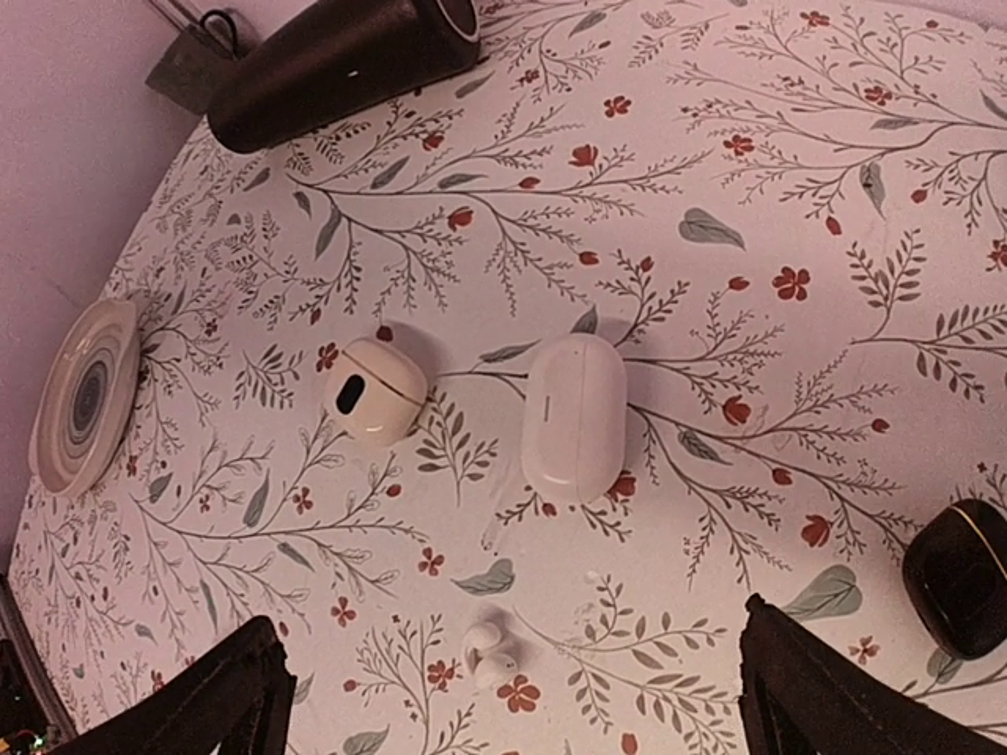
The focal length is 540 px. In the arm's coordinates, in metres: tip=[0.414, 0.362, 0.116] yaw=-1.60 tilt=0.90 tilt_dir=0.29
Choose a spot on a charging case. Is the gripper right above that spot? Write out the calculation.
Charging case: pixel (575, 405)
Spot straight below the gripper: (620, 615)
Error right in the image: about -0.006 m
Error up in the image: about 0.078 m
Image right, in the arm's axes = (cos(yaw), sin(yaw)) = (cos(-1.60), sin(-1.60)) = (-0.029, -1.000)
Image up, in the arm's axes = (-sin(yaw), cos(yaw)) = (1.000, -0.029)
Move = error right * image right + error up * image up = -0.006 * (-0.029, -1.000) + 0.078 * (1.000, -0.029) = (0.078, 0.004) m
Target = tip + move = (0.414, 0.362) + (0.078, 0.004) = (0.492, 0.366) m
Length of the move = sqrt(0.078^2 + 0.004^2) = 0.078 m
Lined up (within 0.02 m)? 0.078 >= 0.02, so no
